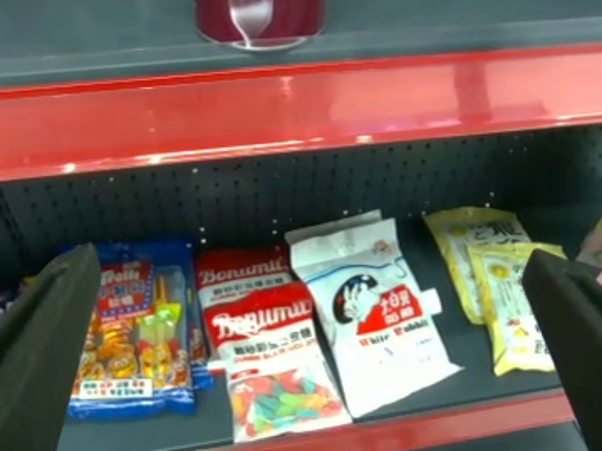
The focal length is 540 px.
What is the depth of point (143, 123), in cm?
25.1
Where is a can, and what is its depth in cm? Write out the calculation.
Pixel: (259, 14)
Edge pixels: (197, 15), (322, 15)
Size in pixels = 322 - 197 = 125 px
Actual size ≈ 6.1 cm
Depth = focal length * actual size / size in pixels = 540 * 6.1 / 125 = 26.4 cm
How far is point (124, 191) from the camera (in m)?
0.662
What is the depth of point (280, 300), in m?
0.635
